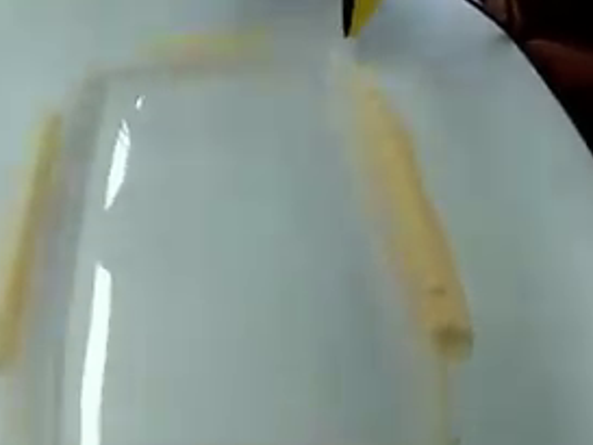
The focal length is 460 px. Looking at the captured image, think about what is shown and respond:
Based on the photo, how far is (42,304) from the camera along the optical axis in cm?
13.5

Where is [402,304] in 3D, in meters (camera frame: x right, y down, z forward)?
(0.035, 0.026, 0.145)

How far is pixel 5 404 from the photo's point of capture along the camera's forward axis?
0.113 metres

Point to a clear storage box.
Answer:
(229, 283)

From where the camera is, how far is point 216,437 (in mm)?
115

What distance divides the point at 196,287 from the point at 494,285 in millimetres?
104

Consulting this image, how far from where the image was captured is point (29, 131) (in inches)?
7.36

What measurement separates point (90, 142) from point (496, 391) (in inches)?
7.24

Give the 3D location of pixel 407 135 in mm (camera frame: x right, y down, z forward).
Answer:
(49, -39, 196)

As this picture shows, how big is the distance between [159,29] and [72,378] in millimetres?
201

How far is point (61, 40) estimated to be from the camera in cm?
23.9

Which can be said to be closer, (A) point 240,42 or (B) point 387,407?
(B) point 387,407

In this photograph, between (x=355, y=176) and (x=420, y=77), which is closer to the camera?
(x=355, y=176)

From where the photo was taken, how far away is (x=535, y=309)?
149 millimetres

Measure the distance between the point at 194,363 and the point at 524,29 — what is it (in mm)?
754

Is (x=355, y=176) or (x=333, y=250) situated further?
(x=355, y=176)

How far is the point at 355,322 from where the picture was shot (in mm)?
140

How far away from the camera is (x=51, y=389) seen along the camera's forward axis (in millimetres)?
118
